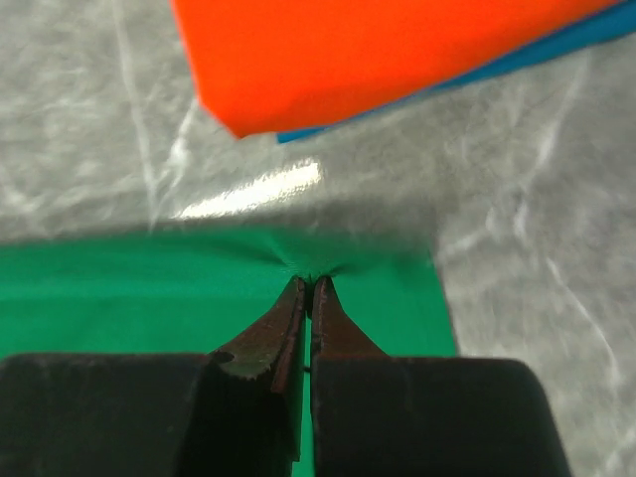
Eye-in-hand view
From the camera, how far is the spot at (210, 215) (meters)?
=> about 0.264 meters
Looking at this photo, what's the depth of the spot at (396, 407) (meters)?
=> about 0.031 meters
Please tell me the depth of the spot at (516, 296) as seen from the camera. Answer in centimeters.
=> about 22.7 centimeters
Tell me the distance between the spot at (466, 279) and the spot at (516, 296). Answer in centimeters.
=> about 2.9 centimeters
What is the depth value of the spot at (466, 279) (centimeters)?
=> about 23.2 centimeters
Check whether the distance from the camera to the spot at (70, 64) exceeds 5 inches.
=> yes
